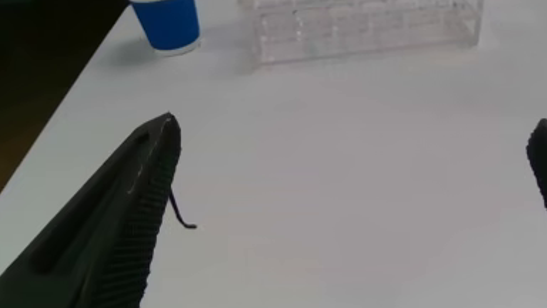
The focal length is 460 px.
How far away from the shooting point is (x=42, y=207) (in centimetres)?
37.7

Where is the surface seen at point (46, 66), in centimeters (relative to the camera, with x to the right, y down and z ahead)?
(-111.6, -43.4, 235.8)

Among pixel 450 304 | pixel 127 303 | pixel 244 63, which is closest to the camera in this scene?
pixel 127 303

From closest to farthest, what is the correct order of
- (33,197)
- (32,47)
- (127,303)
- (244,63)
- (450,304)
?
(127,303) < (450,304) < (33,197) < (244,63) < (32,47)

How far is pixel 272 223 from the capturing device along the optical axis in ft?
1.064

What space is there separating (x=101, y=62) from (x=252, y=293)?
1.236 feet

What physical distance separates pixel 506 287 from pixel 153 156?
0.236m

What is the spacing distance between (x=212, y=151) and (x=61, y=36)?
2552 mm

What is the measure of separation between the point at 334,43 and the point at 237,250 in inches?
10.07

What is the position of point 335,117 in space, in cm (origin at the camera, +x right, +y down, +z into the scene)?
(5.5, -3.2, 40.2)

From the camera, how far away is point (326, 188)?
340mm

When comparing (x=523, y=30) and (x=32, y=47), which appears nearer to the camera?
(x=523, y=30)

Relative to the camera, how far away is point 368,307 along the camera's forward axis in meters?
0.264

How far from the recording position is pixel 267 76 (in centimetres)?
47.2

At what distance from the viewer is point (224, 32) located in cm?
56.2

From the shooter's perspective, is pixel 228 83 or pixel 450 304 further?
pixel 228 83

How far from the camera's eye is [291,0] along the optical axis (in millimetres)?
459

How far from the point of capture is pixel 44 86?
7.225 ft

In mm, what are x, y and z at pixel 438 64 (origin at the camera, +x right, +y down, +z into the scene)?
(162, -87, 439)

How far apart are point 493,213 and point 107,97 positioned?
38.3cm

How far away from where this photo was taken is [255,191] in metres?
0.350

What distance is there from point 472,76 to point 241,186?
239 mm
